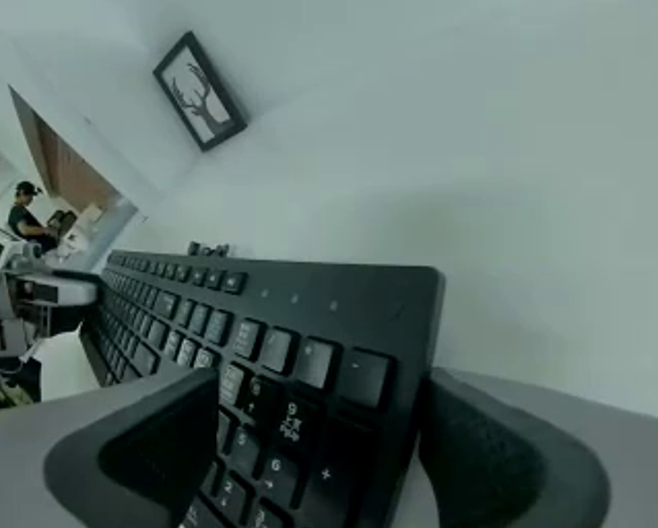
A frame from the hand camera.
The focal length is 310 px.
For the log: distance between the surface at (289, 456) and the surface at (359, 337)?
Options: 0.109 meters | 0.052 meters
0.052 meters
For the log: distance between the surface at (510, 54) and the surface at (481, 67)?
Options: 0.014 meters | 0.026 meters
0.026 meters
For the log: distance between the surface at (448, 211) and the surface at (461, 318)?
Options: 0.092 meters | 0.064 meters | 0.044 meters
0.064 meters
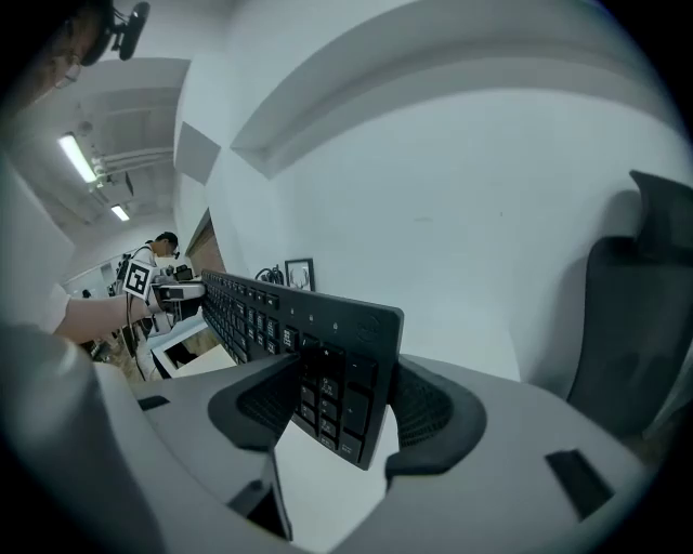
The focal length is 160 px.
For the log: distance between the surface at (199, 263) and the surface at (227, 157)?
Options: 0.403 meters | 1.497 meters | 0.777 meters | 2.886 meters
2.886 meters
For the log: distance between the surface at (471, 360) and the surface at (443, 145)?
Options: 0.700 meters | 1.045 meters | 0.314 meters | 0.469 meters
0.469 meters
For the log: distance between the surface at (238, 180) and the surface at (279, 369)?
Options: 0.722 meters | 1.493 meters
0.722 meters
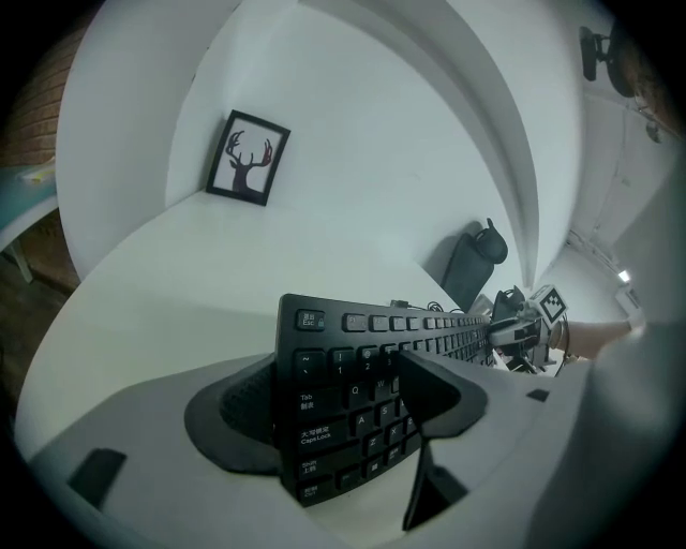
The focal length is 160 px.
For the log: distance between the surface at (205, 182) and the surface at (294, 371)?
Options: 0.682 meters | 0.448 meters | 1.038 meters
0.448 meters
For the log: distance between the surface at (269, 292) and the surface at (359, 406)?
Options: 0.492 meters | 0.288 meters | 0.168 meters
0.168 meters
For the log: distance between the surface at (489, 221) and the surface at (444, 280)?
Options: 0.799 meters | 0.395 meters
0.395 meters
